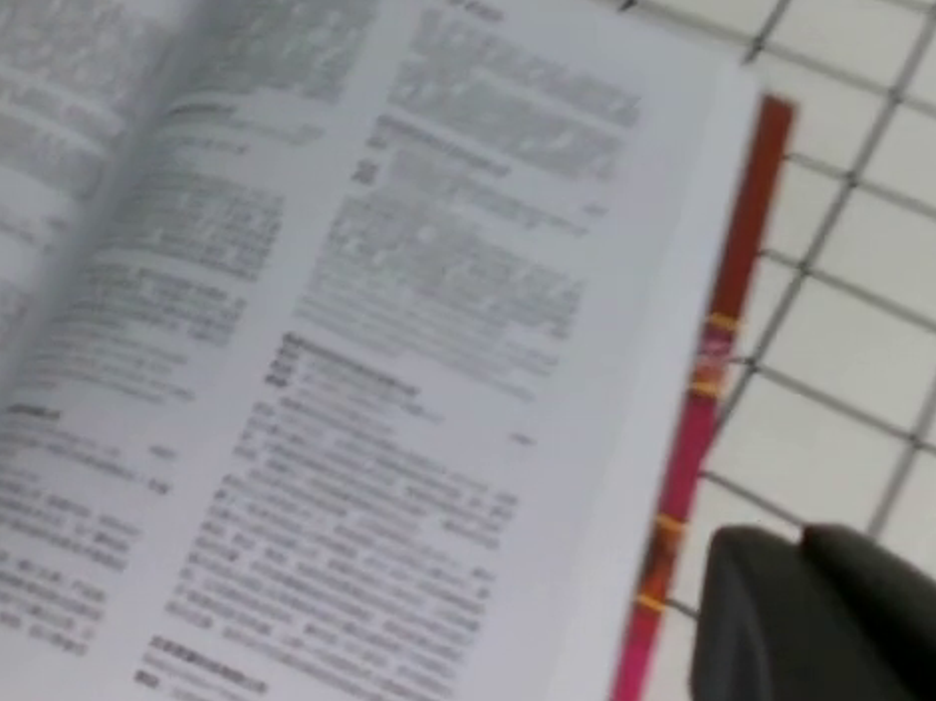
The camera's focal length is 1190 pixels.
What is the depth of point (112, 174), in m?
0.45
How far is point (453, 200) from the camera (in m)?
0.41
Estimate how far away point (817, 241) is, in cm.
40.7
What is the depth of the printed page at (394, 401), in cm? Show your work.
Actual span ~ 20.6 cm
Edges: (80, 277), (651, 504)
Span in the image = sqrt((651 - 80)**2 + (504 - 277)**2) = 614 px
Distance = focal length * actual span / span in the image = 1190 * 20.6 / 614 = 39.9 cm
